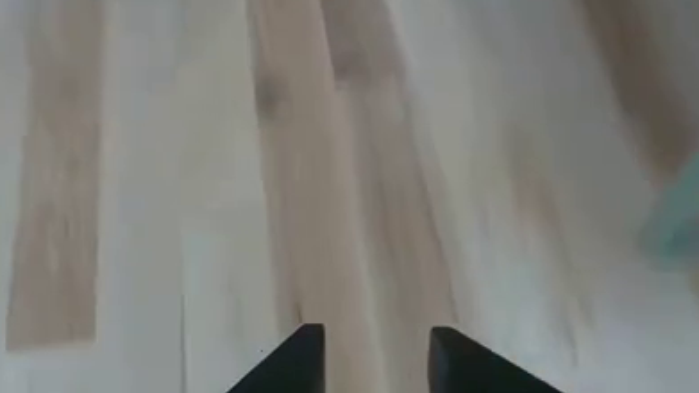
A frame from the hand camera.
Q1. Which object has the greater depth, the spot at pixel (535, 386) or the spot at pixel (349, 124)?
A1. spot at pixel (349, 124)

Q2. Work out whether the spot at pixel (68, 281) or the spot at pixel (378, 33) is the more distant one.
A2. spot at pixel (378, 33)

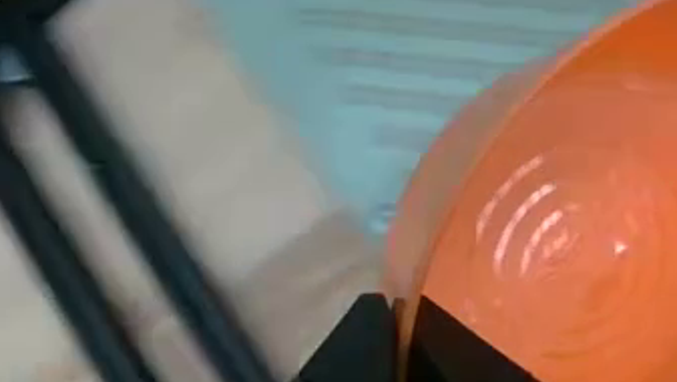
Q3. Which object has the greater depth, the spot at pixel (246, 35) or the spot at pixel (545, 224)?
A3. spot at pixel (246, 35)

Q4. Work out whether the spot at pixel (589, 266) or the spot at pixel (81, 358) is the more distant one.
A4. spot at pixel (81, 358)

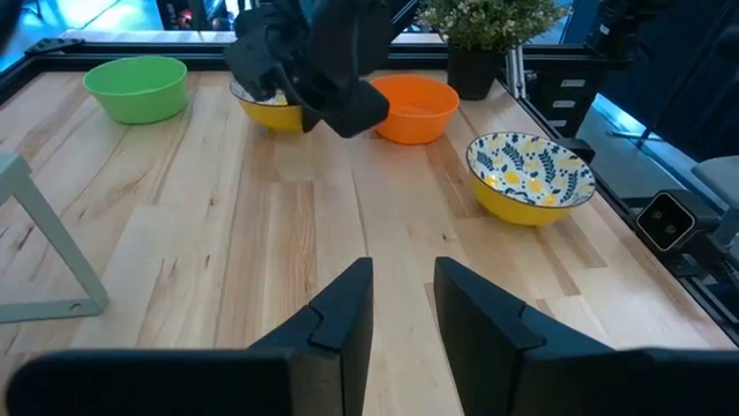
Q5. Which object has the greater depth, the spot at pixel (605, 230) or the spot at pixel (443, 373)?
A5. spot at pixel (605, 230)

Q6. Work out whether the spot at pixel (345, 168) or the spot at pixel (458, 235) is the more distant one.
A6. spot at pixel (345, 168)

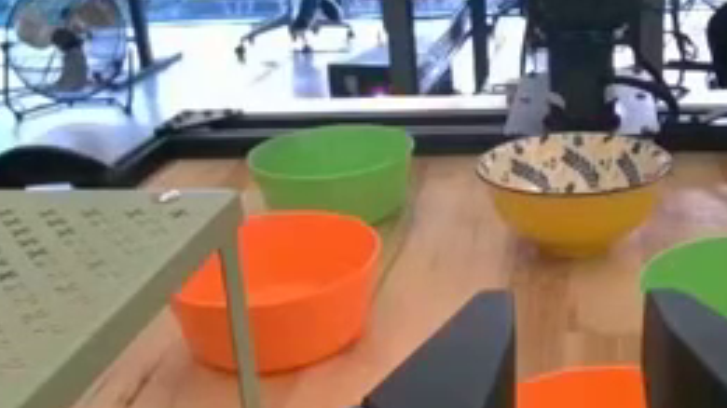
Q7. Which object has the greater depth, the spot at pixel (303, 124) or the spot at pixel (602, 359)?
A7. spot at pixel (303, 124)

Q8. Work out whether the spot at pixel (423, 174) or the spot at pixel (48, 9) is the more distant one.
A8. spot at pixel (48, 9)

